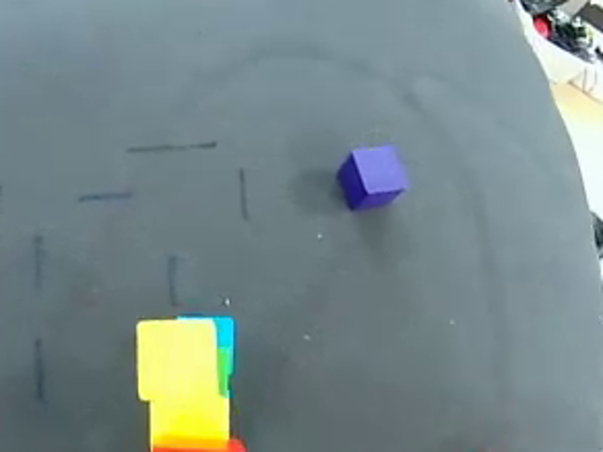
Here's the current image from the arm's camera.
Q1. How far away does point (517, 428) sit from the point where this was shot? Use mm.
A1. I'd estimate 276 mm.

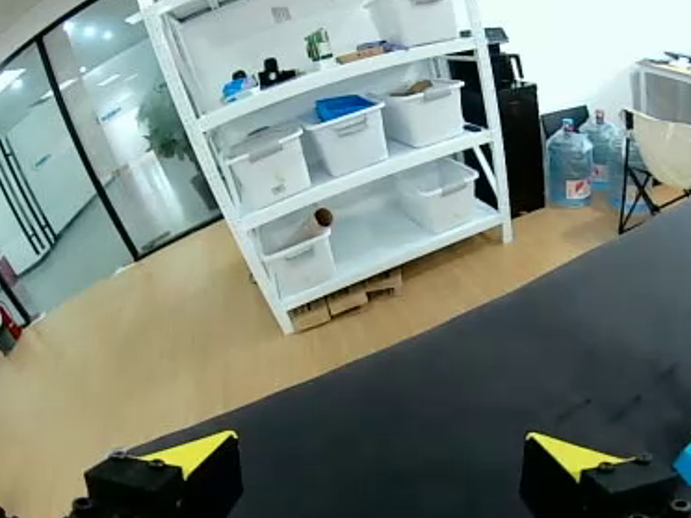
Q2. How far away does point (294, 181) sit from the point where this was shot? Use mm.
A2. I'd estimate 1402 mm.

